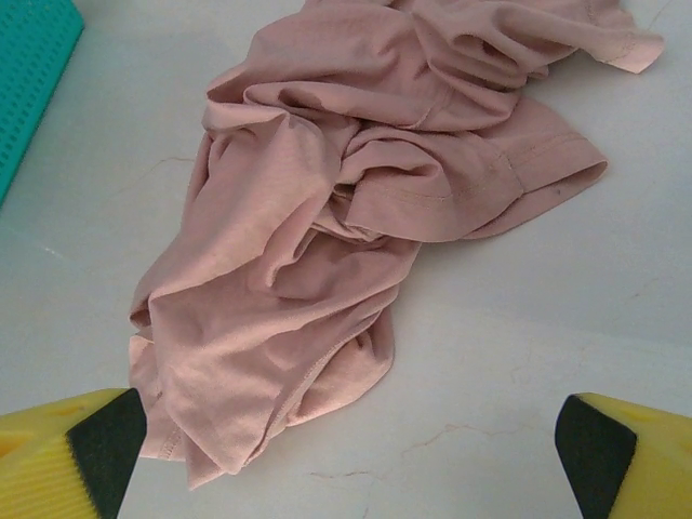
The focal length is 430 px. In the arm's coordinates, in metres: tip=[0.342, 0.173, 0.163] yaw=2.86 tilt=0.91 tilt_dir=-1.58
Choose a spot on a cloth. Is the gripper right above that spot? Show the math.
Cloth: at (373, 130)
Where the gripper would land: (441, 426)
Offset right in the picture ≈ -0.018 m
Offset up in the picture ≈ 0.157 m
Picture right, in the arm's axes = (cos(yaw), sin(yaw)) = (cos(2.86), sin(2.86)) = (-0.961, 0.278)
Picture up, in the arm's axes = (-sin(yaw), cos(yaw)) = (-0.278, -0.961)
Move = offset right × picture right + offset up × picture up = -0.018 × (-0.961, 0.278) + 0.157 × (-0.278, -0.961) = (-0.026, -0.156) m
Goal = tip + move = (0.342, 0.173) + (-0.026, -0.156) = (0.316, 0.017) m
Distance to move = √((-0.026)² + (-0.156)²) = 0.158 m
Lined up (within 0.02 m)? 0.158 ≥ 0.02, so no
